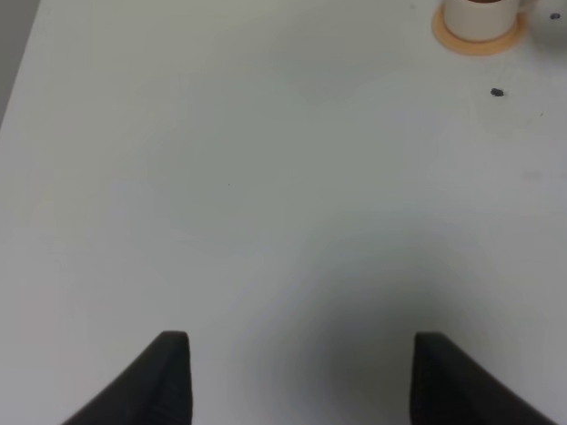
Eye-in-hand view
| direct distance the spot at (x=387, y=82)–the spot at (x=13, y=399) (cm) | 33.0 |
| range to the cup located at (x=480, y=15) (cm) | 38.3 |
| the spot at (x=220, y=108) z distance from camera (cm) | 42.8 |
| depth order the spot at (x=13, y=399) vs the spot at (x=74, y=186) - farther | spot at (x=74, y=186) |
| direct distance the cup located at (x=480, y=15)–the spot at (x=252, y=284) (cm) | 24.1 |
